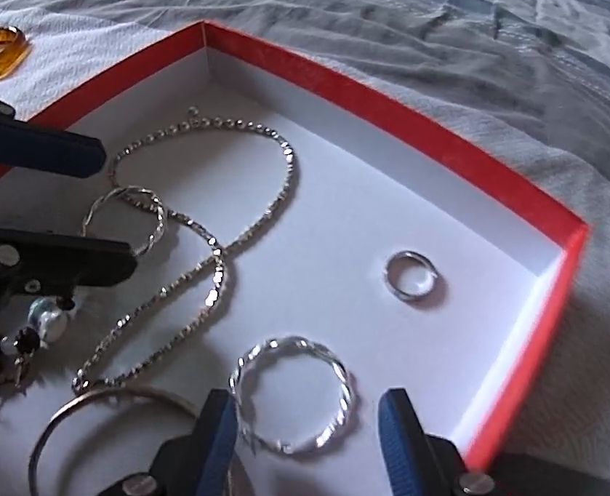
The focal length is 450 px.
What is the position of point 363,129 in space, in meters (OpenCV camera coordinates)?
(0.026, -0.052, 0.190)

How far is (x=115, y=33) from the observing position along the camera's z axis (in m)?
0.279

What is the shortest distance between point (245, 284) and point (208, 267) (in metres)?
0.016

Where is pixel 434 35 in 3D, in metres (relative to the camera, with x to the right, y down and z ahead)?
(0.101, -0.170, 0.315)

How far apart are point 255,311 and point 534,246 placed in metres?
0.112

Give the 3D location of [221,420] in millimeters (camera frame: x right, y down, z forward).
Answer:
(-19, 39, 97)

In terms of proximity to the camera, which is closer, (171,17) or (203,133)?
(203,133)

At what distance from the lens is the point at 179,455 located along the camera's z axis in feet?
0.266

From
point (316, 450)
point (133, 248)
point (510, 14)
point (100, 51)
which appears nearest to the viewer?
point (316, 450)

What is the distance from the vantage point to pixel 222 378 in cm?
14.2

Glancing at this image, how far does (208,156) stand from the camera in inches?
7.87

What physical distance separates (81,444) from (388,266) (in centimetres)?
12.9

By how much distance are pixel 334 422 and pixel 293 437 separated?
14 mm

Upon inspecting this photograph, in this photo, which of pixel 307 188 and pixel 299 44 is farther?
pixel 299 44

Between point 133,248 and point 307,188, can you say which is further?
point 307,188

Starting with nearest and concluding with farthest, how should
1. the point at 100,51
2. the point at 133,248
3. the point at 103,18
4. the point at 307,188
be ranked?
the point at 133,248 < the point at 307,188 < the point at 100,51 < the point at 103,18

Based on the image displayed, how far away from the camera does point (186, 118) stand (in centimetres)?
21.3

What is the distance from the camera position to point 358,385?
14.4cm

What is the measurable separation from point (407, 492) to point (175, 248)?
0.126 meters

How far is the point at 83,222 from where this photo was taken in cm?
17.3

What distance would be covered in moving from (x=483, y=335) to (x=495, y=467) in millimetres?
50

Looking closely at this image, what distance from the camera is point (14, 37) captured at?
10.60 inches

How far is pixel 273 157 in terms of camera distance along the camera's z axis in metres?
0.201
